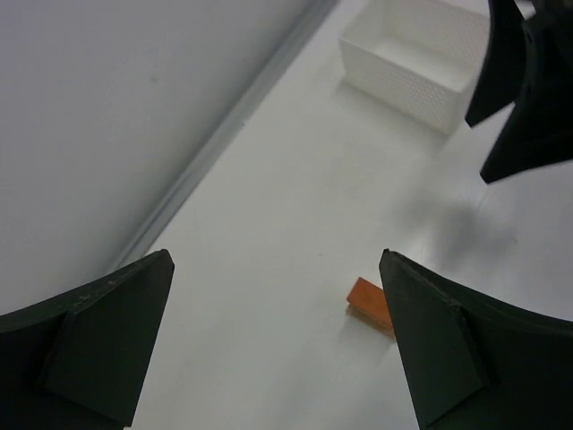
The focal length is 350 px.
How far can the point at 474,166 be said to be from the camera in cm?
48.4

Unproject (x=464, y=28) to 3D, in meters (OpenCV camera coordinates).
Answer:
(0.249, -0.267, 0.495)

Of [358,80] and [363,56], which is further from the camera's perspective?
[358,80]

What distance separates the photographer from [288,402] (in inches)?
17.73

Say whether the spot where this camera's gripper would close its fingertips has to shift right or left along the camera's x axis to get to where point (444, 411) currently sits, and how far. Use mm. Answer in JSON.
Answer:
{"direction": "right", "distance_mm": 46}

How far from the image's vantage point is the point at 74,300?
0.091 meters

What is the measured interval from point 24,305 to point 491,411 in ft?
2.112

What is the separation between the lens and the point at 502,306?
0.085 meters

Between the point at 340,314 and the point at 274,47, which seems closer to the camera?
the point at 340,314

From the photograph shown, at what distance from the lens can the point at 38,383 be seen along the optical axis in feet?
0.233

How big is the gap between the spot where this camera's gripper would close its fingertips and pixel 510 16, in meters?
0.288

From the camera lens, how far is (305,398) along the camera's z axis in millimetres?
447

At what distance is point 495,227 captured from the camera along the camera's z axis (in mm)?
451

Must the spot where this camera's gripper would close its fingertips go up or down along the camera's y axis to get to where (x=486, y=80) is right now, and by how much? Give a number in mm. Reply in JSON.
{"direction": "up", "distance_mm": 141}

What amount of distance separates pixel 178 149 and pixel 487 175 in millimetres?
506

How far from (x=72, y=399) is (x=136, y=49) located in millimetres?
506

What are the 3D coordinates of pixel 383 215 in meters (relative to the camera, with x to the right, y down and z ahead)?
(0.133, 0.000, 0.497)

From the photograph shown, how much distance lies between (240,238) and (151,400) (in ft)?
0.870

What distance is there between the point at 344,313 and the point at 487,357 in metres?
0.413

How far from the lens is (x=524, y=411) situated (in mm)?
63

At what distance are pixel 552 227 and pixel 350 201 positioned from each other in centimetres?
25.6

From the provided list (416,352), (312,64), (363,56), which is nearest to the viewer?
(416,352)

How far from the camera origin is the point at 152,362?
520 millimetres

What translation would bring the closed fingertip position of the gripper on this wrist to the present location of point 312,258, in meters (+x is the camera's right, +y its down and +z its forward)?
(0.040, 0.043, 0.356)

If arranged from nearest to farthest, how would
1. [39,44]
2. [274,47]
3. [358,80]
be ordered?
[39,44]
[358,80]
[274,47]

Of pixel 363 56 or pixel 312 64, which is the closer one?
pixel 363 56

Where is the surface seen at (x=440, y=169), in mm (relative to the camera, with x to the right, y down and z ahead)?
(213, -65, 496)
